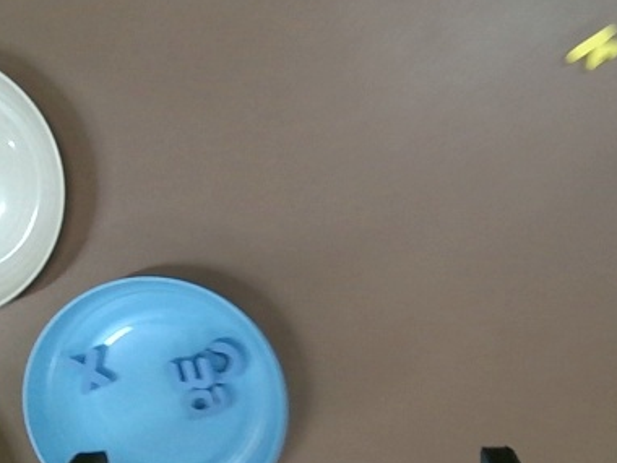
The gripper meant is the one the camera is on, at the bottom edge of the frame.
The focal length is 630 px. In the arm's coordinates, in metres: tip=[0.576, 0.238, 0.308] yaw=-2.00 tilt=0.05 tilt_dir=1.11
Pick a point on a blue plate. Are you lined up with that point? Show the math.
Blue plate: at (150, 372)
Where the gripper would land: (340, 258)
Offset right in the image ≈ -0.149 m
Offset up in the image ≈ -0.088 m
Image right, in the arm's axes = (cos(yaw), sin(yaw)) = (cos(-2.00), sin(-2.00)) = (-0.416, -0.909)
Image up, in the arm's axes = (-sin(yaw), cos(yaw)) = (0.909, -0.416)
Move = offset right · image right + offset up · image up = -0.149 · (-0.416, -0.909) + (-0.088) · (0.909, -0.416) = (-0.018, 0.172) m
Goal = tip + move = (0.576, 0.238) + (-0.018, 0.172) = (0.558, 0.410) m
Length of the move = √((-0.018)² + 0.172²) = 0.173 m
Lined up (within 0.02 m)? 0.173 ≥ 0.02, so no
